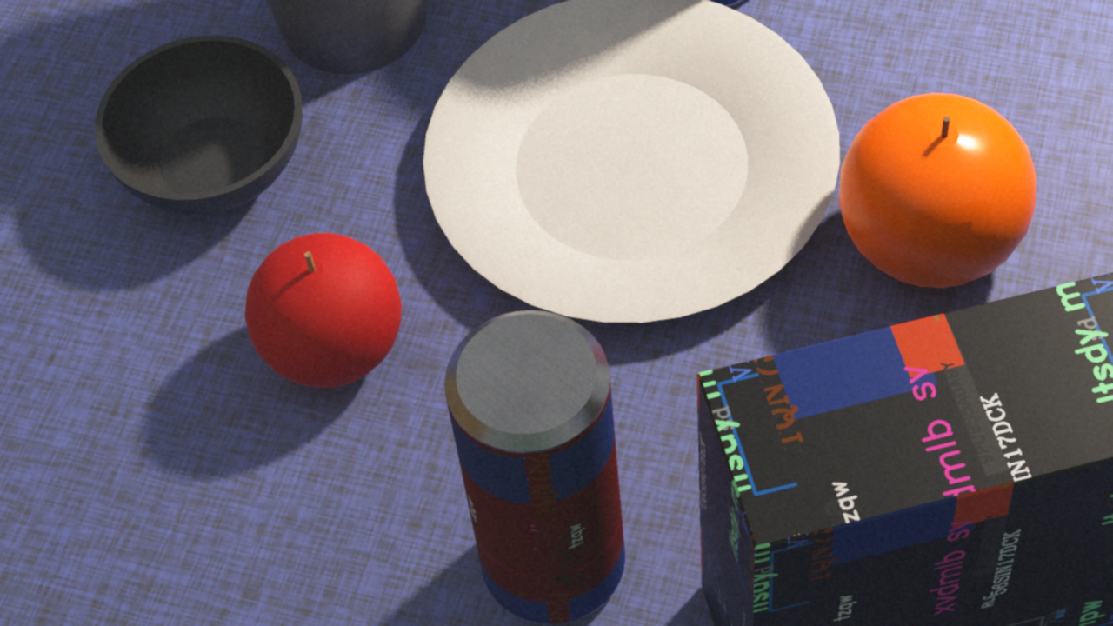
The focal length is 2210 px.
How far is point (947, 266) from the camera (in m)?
0.832
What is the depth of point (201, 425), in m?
0.859
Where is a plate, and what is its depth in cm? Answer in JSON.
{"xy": [631, 157], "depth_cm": 91.2}
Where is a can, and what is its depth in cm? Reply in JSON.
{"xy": [539, 463], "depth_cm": 70.0}
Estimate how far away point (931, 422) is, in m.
0.669
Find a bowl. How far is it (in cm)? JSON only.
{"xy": [200, 123], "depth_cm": 93.7}
